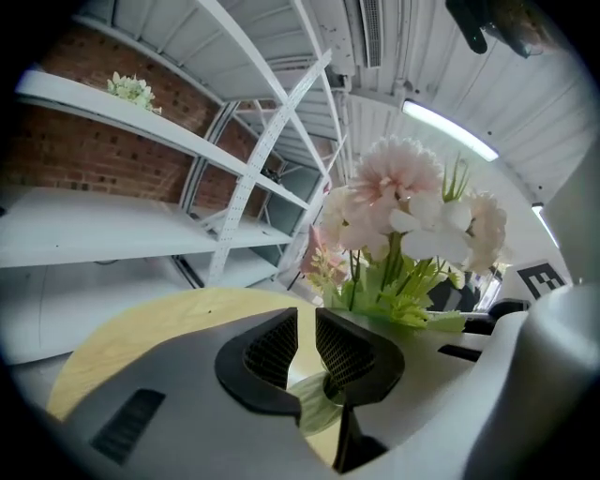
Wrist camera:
the spot at column 181, row 183 or the spot at column 342, row 158 nearer camera: spot at column 181, row 183
depth of the spot at column 246, row 224 (metres): 1.23
depth of the spot at column 305, row 122 (metres): 1.29
distance between the spot at column 171, row 256 and the spot at column 181, row 183 (metres): 0.60
range to the spot at column 253, row 142 (metres): 1.20
farther from viewpoint the spot at column 348, row 153 vs the spot at column 171, row 256: spot at column 348, row 153
